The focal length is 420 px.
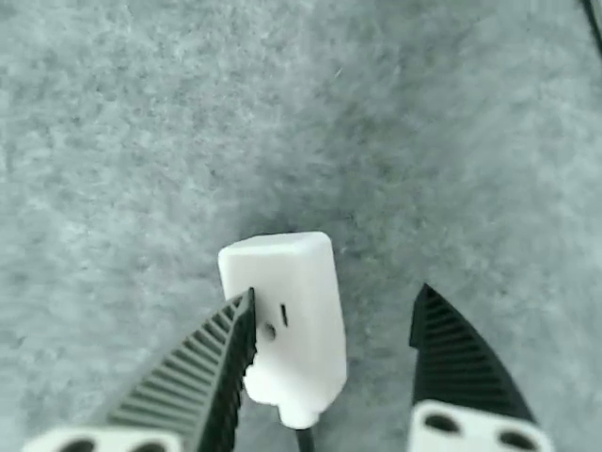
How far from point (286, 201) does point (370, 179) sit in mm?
29

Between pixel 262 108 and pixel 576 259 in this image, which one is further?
pixel 576 259

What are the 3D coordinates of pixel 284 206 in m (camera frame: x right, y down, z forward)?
(-0.005, -0.006, 0.139)

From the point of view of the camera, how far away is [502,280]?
0.499 feet

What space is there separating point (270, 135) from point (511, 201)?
87 mm

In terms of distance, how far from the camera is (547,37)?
14.5 centimetres

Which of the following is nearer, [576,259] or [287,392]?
[287,392]

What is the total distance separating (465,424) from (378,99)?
0.101 metres

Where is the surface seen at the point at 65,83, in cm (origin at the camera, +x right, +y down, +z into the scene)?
(-6.9, -4.2, 12.6)

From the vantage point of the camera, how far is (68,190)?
0.423 feet

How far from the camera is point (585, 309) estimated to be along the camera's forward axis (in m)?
0.158

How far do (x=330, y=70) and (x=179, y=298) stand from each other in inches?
3.46

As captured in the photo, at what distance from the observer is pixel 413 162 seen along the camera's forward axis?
0.143 meters

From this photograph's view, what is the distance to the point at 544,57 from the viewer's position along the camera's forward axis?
14.6cm

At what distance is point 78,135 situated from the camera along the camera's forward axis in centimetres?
12.8

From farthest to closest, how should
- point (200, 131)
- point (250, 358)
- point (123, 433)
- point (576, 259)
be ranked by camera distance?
1. point (576, 259)
2. point (200, 131)
3. point (250, 358)
4. point (123, 433)

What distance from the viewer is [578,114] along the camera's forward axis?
5.90 inches

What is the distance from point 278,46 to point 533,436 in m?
0.119

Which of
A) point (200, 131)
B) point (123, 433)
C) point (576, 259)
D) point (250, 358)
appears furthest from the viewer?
point (576, 259)

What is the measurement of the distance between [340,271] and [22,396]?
109 mm

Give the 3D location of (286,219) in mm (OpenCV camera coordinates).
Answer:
(-4, -2, 139)

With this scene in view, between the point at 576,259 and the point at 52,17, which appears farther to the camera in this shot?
the point at 576,259

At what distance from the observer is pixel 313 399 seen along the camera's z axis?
0.118m
